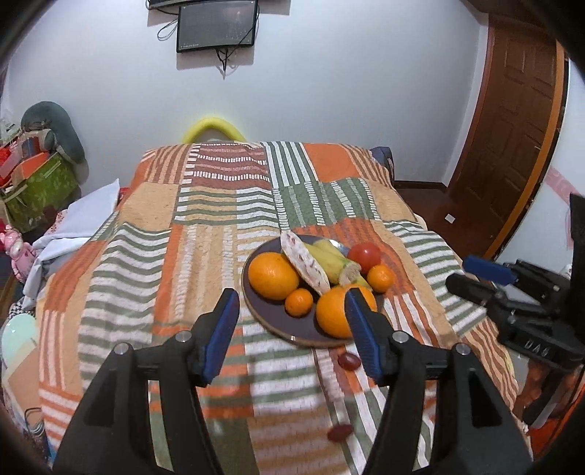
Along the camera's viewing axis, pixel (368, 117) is 1.302 meters out.
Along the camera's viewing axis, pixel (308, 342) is 0.219 meters out.
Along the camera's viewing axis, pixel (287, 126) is 1.238 meters out.
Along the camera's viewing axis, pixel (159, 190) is 0.392 meters out.
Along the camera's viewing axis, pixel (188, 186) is 0.418 meters out.
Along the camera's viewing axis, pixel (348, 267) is 0.257 meters out.
